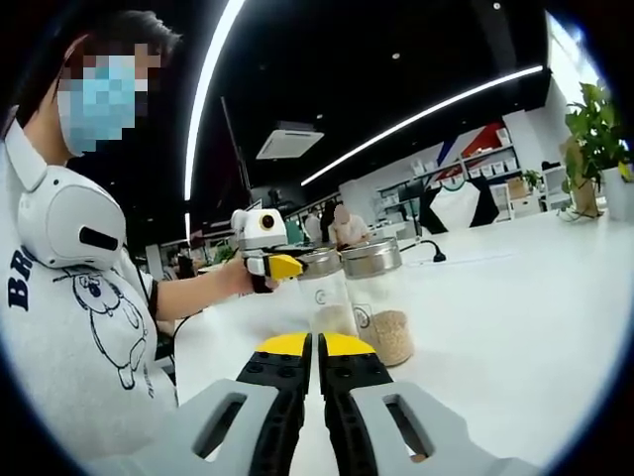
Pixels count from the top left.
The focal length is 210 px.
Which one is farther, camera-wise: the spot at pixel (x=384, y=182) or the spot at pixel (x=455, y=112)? spot at pixel (x=384, y=182)
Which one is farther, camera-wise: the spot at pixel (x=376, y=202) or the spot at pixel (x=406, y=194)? spot at pixel (x=376, y=202)
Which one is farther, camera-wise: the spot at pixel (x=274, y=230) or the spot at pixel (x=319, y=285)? spot at pixel (x=274, y=230)
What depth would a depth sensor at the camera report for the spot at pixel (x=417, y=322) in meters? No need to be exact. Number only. 0.2
